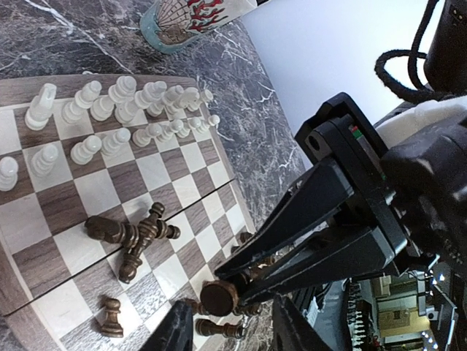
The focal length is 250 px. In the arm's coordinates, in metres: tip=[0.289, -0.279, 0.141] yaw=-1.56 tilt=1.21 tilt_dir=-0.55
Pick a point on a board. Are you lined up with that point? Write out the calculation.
Board: pixel (59, 272)
Going straight down, the gripper lands at: (115, 299)
Offset right in the picture: about -0.039 m
Offset up in the picture: about 0.011 m
Picture right, in the arm's axes = (cos(yaw), sin(yaw)) = (cos(-1.56), sin(-1.56)) = (0.011, -1.000)
Picture up, in the arm's axes = (-sin(yaw), cos(yaw)) = (1.000, 0.011)
Move = offset right * picture right + offset up * picture up = -0.039 * (0.011, -1.000) + 0.011 * (1.000, 0.011) = (0.011, 0.039) m
New position = tip + move = (0.289, -0.279) + (0.011, 0.039) = (0.300, -0.240) m
Distance to move = sqrt(0.011^2 + 0.039^2) = 0.041 m
Lined up (within 0.02 m)? 0.041 >= 0.02, so no
